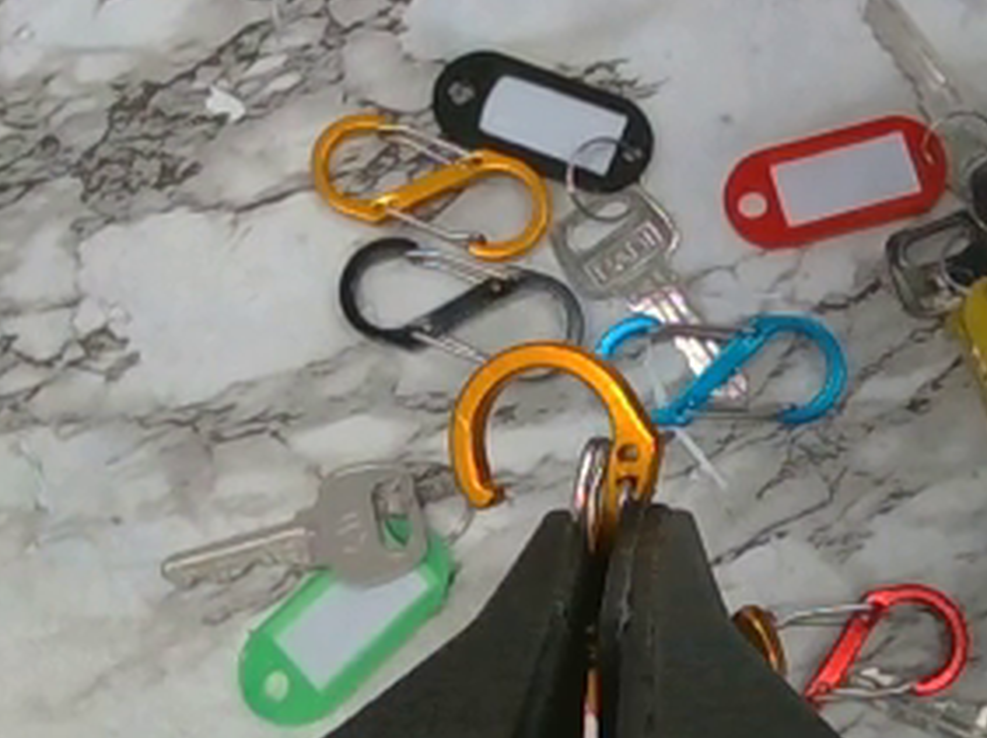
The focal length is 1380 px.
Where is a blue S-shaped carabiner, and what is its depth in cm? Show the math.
Pixel: (740, 344)
Edges: (722, 327), (722, 414)
Size in the image = 414 - 327 = 87 px
Actual size: about 1.8 cm
Distance = focal length * actual size / size in the image = 1380 * 1.8 / 87 = 28.6 cm
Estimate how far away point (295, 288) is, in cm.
28.6
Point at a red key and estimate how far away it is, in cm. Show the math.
Pixel: (862, 176)
Edges: (726, 212), (946, 154)
Size in the image = sqrt((946 - 726)^2 + (212 - 154)^2) = 228 px
Actual size: about 4.9 cm
Distance = focal length * actual size / size in the image = 1380 * 4.9 / 228 = 29.7 cm
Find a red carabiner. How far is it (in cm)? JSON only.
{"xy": [880, 599], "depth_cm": 27.7}
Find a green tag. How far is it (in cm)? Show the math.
Pixel: (334, 631)
Edges: (306, 583), (382, 660)
Size in the image = sqrt((382 - 306)^2 + (660 - 583)^2) = 108 px
Actual size: about 2.2 cm
Distance = focal length * actual size / size in the image = 1380 * 2.2 / 108 = 28.1 cm
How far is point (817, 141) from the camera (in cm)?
29.5
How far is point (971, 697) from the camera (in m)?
0.278
